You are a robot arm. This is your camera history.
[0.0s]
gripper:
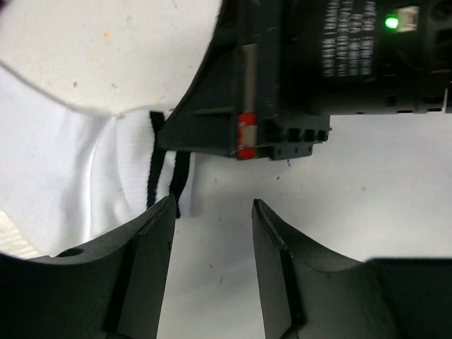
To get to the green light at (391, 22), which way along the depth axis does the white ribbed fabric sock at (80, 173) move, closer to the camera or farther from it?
closer
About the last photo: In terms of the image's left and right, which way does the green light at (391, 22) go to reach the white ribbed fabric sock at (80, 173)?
left
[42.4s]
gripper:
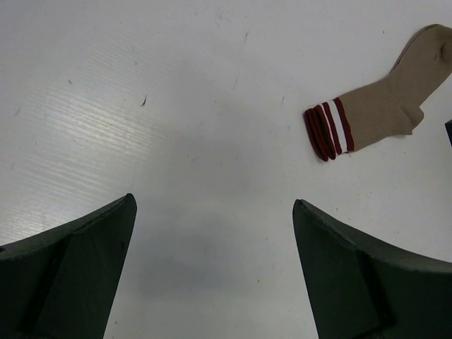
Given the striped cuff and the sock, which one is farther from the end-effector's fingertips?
sock
